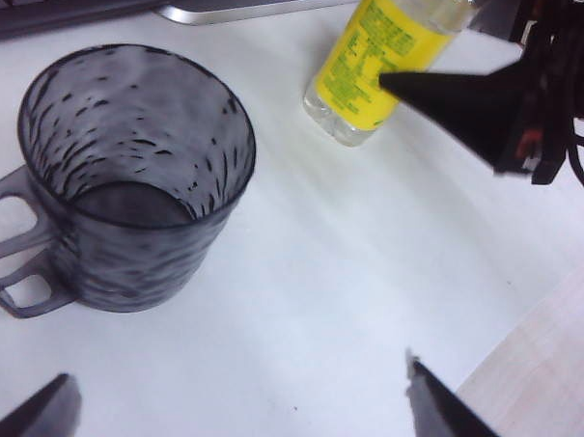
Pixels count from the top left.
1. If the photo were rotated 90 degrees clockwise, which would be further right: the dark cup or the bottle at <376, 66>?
The bottle.
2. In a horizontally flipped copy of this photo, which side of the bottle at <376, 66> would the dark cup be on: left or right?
Right.
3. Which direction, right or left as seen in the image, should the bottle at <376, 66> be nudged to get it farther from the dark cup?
Right.
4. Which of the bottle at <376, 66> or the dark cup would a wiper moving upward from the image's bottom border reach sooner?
The dark cup.
